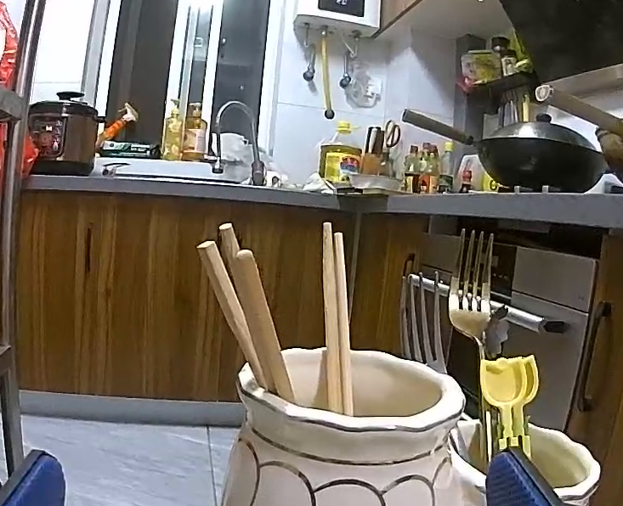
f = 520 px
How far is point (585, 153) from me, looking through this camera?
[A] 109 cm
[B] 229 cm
A
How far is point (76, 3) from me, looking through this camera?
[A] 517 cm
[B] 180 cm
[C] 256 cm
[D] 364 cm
B
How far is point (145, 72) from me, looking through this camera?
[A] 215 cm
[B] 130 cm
A
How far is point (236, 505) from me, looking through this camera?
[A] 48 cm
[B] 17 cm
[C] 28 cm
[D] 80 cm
B
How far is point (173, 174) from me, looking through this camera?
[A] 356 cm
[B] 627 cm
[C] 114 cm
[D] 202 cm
D
